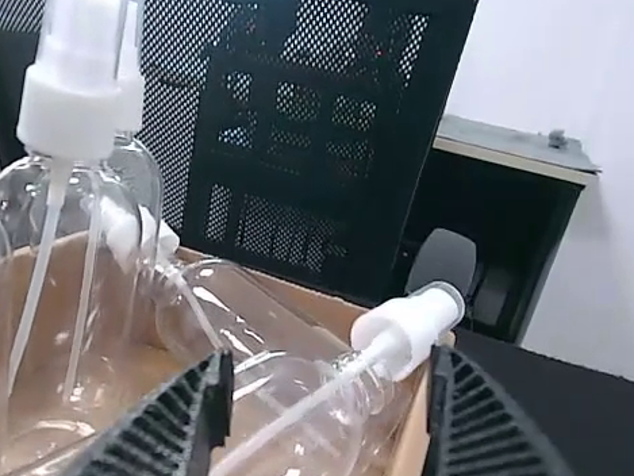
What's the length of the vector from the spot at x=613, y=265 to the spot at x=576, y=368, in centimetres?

Roughly 117.1 centimetres in a straight line.

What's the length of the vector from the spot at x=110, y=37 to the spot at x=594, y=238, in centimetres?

Roughly 143.5 centimetres in a straight line.

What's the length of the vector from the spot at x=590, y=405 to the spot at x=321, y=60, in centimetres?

Roughly 31.0 centimetres in a straight line.

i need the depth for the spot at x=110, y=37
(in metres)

0.155 metres from the camera.

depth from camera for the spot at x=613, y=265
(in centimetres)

Estimated at 137.2 centimetres.

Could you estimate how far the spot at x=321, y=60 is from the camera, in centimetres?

Roughly 47.5 centimetres.

